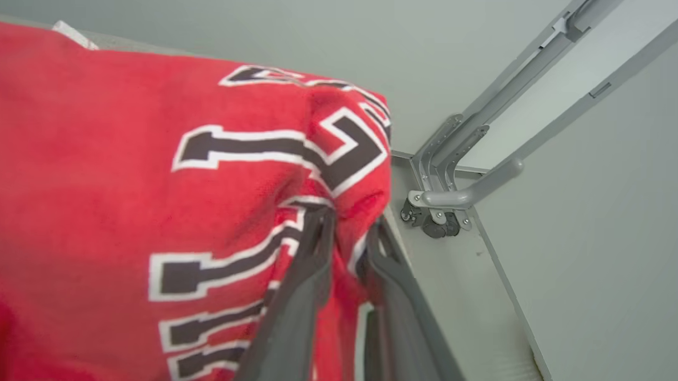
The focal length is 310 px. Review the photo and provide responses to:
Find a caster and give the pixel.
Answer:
(432,224)

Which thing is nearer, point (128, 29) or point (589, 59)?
point (128, 29)

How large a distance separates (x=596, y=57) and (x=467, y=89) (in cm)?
25.0

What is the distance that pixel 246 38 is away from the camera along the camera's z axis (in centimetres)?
52.4

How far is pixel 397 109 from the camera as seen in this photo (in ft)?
2.353

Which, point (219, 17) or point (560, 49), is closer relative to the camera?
point (219, 17)

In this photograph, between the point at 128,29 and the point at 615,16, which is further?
the point at 615,16

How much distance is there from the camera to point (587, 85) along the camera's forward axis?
596 mm

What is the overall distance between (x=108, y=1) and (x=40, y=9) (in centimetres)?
9.3

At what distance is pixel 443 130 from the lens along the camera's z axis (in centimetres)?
77.4

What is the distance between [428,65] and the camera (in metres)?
0.632

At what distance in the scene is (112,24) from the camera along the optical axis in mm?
467

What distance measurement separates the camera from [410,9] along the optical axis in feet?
1.739

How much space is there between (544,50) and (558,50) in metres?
0.027

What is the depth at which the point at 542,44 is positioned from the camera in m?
0.627

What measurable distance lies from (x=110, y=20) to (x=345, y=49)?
366 millimetres

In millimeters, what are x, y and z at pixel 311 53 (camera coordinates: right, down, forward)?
(-49, -249, 566)

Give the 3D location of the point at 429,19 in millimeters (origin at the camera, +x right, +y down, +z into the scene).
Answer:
(163, -308, 551)
